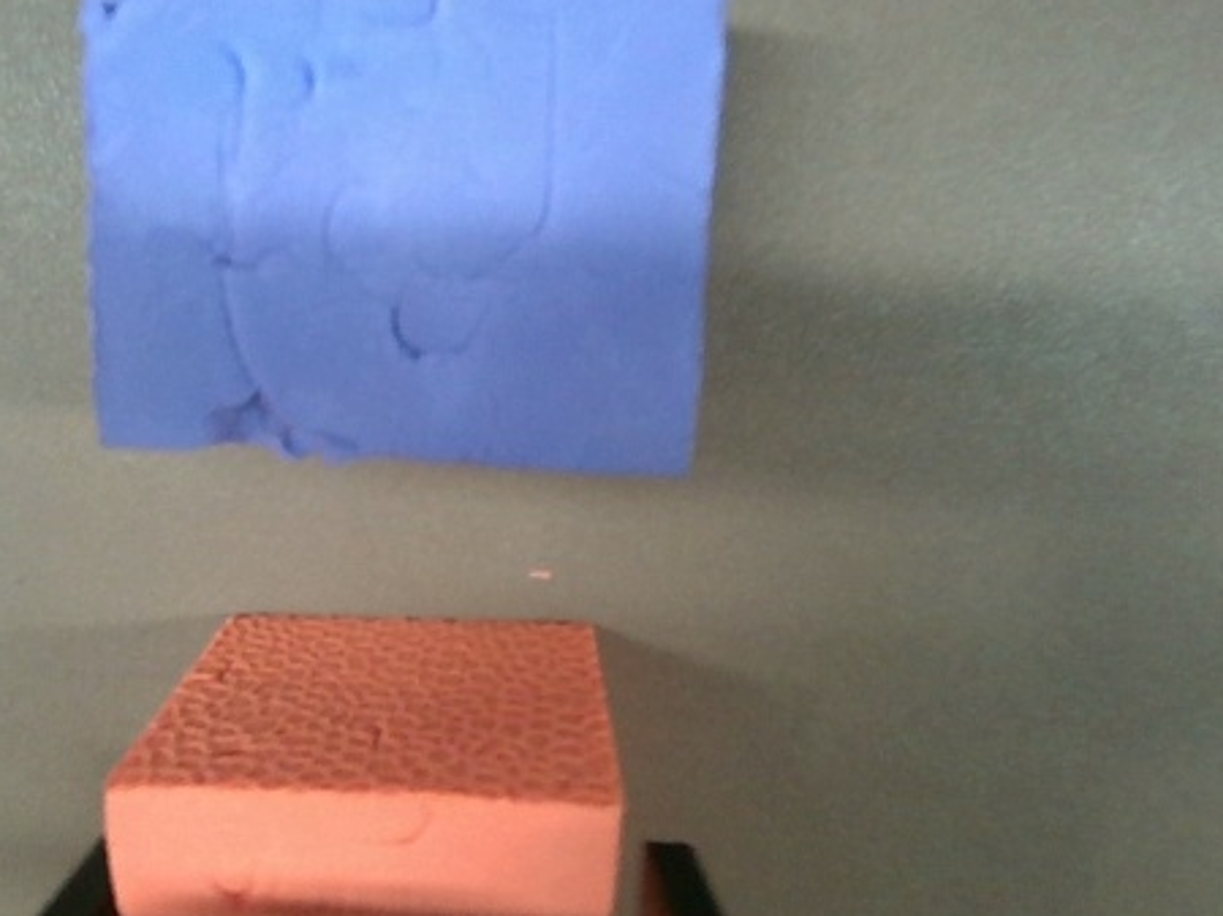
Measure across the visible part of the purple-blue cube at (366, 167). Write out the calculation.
Real span ≈ 6.1 cm
Edge pixels: (88, 167), (713, 167)
Apparent span = 713 − 88 = 625 px
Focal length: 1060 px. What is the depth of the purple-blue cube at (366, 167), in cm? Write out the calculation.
Distance = focal length × real span ÷ apparent span = 1060 × 6.1 ÷ 625 = 10.3 cm
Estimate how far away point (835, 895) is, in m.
0.183
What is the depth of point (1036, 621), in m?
0.170
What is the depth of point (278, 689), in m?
0.147
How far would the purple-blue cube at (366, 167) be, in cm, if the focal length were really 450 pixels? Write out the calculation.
Distance = focal length × real span ÷ apparent span = 450 × 6.1 ÷ 625 = 4.4 cm
